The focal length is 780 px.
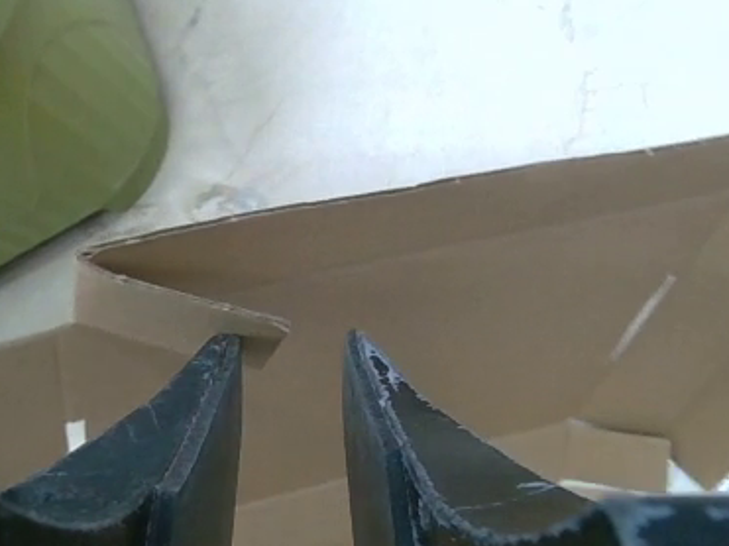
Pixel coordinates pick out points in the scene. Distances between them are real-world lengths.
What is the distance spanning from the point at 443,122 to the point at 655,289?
0.16 m

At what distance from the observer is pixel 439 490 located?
3.00 inches

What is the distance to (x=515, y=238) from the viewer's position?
21.9 cm

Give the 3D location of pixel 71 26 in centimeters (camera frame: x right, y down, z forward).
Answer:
(-13.5, -11.4, 34.4)

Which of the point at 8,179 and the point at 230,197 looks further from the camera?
the point at 230,197

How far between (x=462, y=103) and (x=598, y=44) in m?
0.07

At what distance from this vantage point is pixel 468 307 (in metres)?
0.24

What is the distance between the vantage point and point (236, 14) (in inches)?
18.08

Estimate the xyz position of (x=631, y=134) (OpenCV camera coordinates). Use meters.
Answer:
(0.123, -0.065, 0.369)

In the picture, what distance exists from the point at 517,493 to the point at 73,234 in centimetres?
42.2

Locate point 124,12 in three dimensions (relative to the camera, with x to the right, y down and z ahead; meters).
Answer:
(-0.137, -0.149, 0.427)

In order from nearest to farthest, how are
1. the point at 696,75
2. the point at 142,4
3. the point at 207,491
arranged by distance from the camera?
the point at 207,491, the point at 696,75, the point at 142,4

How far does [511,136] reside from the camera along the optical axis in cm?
38.6

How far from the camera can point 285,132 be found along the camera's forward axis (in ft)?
1.40

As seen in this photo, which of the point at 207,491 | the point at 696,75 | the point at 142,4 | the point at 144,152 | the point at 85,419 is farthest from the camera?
the point at 142,4

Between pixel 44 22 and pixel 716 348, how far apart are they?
0.979 feet

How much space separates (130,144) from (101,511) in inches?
14.32

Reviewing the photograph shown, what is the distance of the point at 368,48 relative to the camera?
425mm

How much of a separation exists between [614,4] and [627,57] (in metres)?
0.03

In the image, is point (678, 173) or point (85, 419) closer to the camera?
point (85, 419)

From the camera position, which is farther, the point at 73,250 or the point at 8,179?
the point at 73,250

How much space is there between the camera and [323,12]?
44.0 cm

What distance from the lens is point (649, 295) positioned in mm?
271
